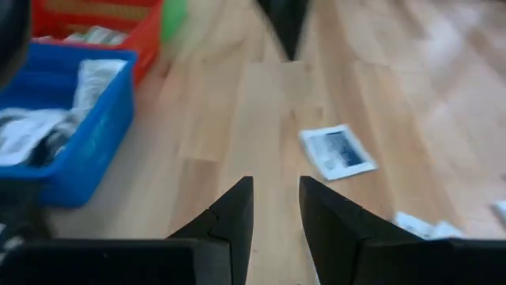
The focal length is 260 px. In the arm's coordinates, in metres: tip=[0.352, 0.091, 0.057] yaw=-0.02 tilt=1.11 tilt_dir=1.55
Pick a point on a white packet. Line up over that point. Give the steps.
White packet: pixel (337, 154)
Going straight down, the gripper lands at: (270, 252)
Error right in the image ≈ 0.060 m
Error up in the image ≈ 0.081 m
Image right, in the arm's axes = (cos(yaw), sin(yaw)) = (cos(-0.02), sin(-0.02)) = (1.000, -0.020)
Image up, in the arm's axes = (-sin(yaw), cos(yaw)) = (0.020, 1.000)
Move = error right × image right + error up × image up = 0.060 × (1.000, -0.020) + 0.081 × (0.020, 1.000) = (0.062, 0.080) m
Target = tip + move = (0.352, 0.091) + (0.062, 0.080) = (0.414, 0.171) m
Length of the move = √(0.062² + 0.080²) = 0.101 m
Lined up to begin with (within 0.02 m)? 0.101 ≥ 0.02, so no
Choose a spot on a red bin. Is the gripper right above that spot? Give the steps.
Red bin: pixel (62, 17)
Going straight down, the gripper lands at: (270, 252)
Error right in the image ≈ -0.226 m
Error up in the image ≈ 0.234 m
Image right, in the arm's axes = (cos(yaw), sin(yaw)) = (cos(-0.02), sin(-0.02)) = (1.000, -0.020)
Image up, in the arm's axes = (-sin(yaw), cos(yaw)) = (0.020, 1.000)
Move = error right × image right + error up × image up = -0.226 × (1.000, -0.020) + 0.234 × (0.020, 1.000) = (-0.221, 0.239) m
Target = tip + move = (0.352, 0.091) + (-0.221, 0.239) = (0.131, 0.330) m
Length of the move = √((-0.221)² + 0.239²) = 0.326 m
Lined up (within 0.02 m)? 0.326 ≥ 0.02, so no
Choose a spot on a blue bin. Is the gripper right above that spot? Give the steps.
Blue bin: pixel (41, 88)
Going straight down, the gripper lands at: (270, 252)
Error right in the image ≈ -0.191 m
Error up in the image ≈ 0.119 m
Image right, in the arm's axes = (cos(yaw), sin(yaw)) = (cos(-0.02), sin(-0.02)) = (1.000, -0.020)
Image up, in the arm's axes = (-sin(yaw), cos(yaw)) = (0.020, 1.000)
Move = error right × image right + error up × image up = -0.191 × (1.000, -0.020) + 0.119 × (0.020, 1.000) = (-0.189, 0.123) m
Target = tip + move = (0.352, 0.091) + (-0.189, 0.123) = (0.163, 0.214) m
Length of the move = √((-0.189)² + 0.123²) = 0.225 m
Lined up (within 0.02 m)? 0.225 ≥ 0.02, so no
